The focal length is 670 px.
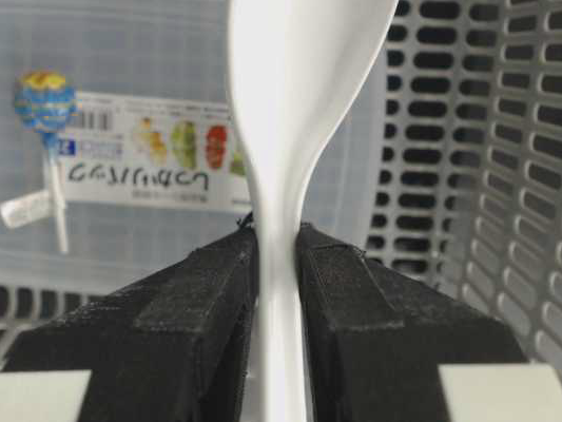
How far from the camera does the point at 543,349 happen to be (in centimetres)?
34.5

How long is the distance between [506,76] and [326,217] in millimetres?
138

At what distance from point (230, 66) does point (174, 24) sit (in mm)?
158

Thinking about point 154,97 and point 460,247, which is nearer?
point 154,97

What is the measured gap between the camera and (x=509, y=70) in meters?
0.367

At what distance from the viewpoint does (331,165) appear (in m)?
0.332

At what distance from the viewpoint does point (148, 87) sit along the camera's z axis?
0.319 metres

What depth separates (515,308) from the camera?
14.56 inches

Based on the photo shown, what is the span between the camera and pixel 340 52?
173mm

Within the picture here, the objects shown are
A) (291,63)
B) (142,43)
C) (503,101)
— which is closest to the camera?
(291,63)

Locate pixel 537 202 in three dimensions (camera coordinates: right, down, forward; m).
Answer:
(0.136, -0.005, 0.354)

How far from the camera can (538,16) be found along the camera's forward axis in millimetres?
337

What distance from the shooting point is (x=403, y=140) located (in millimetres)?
409

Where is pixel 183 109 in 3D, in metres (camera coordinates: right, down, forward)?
(-0.046, -0.049, 0.322)

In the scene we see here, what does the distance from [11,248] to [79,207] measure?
0.041 metres

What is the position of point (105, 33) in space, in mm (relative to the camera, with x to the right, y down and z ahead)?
(-81, -82, 311)

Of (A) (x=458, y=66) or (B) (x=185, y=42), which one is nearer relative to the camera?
(B) (x=185, y=42)

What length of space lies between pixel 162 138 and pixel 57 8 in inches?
2.96

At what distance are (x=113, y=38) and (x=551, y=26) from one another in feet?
0.708

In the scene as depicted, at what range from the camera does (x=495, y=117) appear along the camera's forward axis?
1.262ft

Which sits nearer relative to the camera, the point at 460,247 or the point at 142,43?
the point at 142,43

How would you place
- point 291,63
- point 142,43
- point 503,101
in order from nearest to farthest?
point 291,63, point 142,43, point 503,101

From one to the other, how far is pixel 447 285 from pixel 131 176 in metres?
0.218
